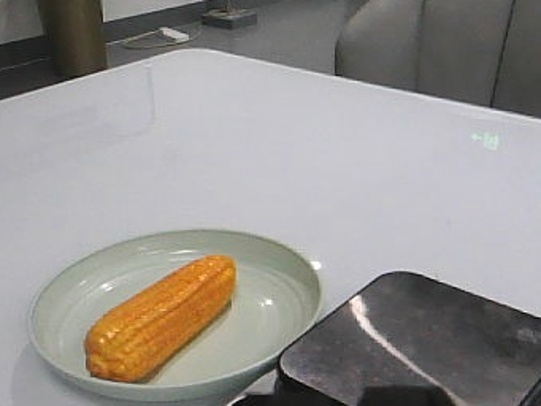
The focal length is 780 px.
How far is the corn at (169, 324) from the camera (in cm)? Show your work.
Real size ≈ 4.4 cm
Opposite edges: (141, 292), (185, 343)
Size in the image = √((185 − 141)² + (343 − 292)²) = 67 px
Depth = focal length × real size / size in the image = 780 × 4.4 / 67 = 51.2 cm
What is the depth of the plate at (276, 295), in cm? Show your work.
Real size ≈ 18.9 cm
Opposite edges: (30, 315), (314, 315)
Size in the image = 314 − 30 = 284 px
Depth = focal length × real size / size in the image = 780 × 18.9 / 284 = 51.9 cm
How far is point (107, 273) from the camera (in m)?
0.591
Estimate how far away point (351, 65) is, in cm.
124.0
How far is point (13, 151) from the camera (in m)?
0.846
